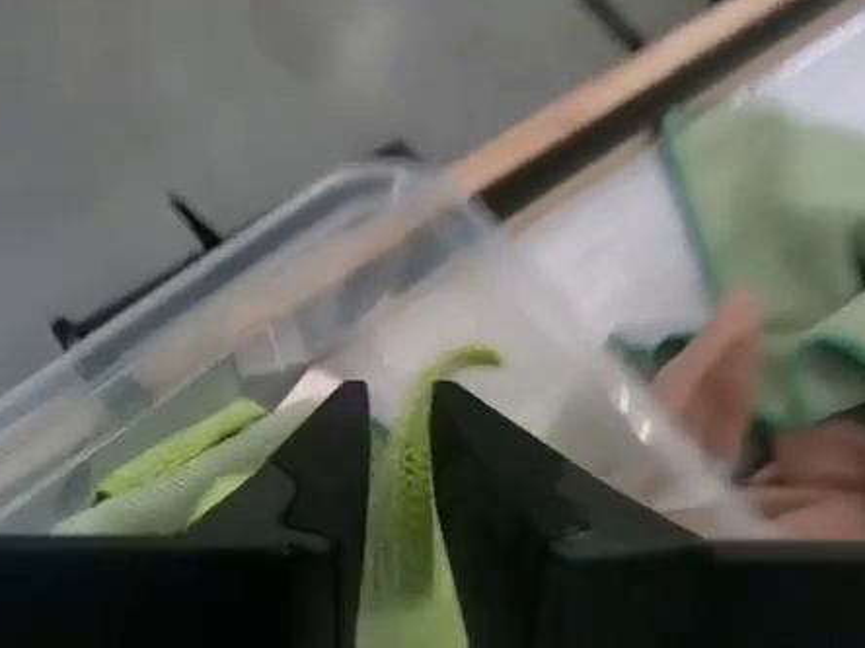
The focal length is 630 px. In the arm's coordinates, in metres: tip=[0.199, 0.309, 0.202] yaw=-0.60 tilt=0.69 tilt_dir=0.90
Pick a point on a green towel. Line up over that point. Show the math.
Green towel: at (825, 209)
Where the gripper would land: (345, 488)
Offset right in the picture ≈ 0.257 m
Offset up in the picture ≈ 0.142 m
Picture right, in the arm's axes = (cos(yaw), sin(yaw)) = (cos(-0.60), sin(-0.60)) = (0.825, -0.565)
Picture up, in the arm's axes = (-sin(yaw), cos(yaw)) = (0.565, 0.825)
Move = offset right * picture right + offset up * picture up = 0.257 * (0.825, -0.565) + 0.142 * (0.565, 0.825) = (0.292, -0.028) m
New position = tip + move = (0.199, 0.309) + (0.292, -0.028) = (0.491, 0.281) m
Length of the move = sqrt(0.292^2 + (-0.028)^2) = 0.293 m
Lined up before moving (within 0.02 m)? 0.293 >= 0.02, so no
